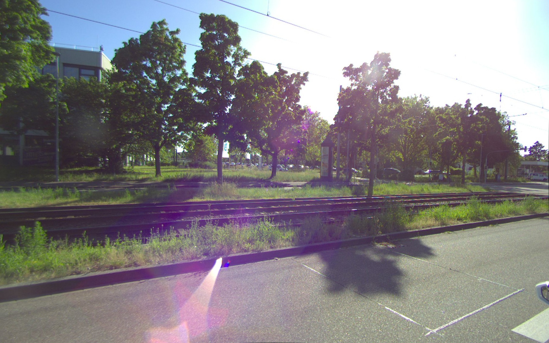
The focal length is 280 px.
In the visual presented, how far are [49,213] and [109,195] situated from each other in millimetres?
2676

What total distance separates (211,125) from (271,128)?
15.3m

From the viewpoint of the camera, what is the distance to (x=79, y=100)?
2441cm

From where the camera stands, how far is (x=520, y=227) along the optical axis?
8094 mm

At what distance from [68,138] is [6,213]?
23027 mm

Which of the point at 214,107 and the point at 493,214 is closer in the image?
the point at 493,214

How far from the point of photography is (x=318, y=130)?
62569mm

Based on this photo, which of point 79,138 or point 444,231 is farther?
point 79,138

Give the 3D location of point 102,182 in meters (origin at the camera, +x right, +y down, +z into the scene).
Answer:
(-12.12, 0.59, 19.55)

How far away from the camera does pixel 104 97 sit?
26.2 m

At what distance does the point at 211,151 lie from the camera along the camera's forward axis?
168 feet

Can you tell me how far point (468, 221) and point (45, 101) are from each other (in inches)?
920

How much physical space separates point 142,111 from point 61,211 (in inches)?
726

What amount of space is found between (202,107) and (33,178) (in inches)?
627

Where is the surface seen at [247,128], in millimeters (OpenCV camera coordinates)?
(-1423, -2133, 13839)

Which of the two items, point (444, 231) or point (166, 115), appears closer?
point (444, 231)

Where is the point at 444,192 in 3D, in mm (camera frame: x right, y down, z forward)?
(12065, 1313, 20253)

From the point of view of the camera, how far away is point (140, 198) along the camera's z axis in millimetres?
11438

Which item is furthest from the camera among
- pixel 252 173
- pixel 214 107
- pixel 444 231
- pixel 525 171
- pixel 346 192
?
pixel 525 171

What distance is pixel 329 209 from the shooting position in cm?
1062

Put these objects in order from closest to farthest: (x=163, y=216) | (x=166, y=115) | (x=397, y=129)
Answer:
(x=163, y=216) < (x=397, y=129) < (x=166, y=115)

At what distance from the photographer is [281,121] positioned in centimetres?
2990

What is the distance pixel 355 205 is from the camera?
12.9 m
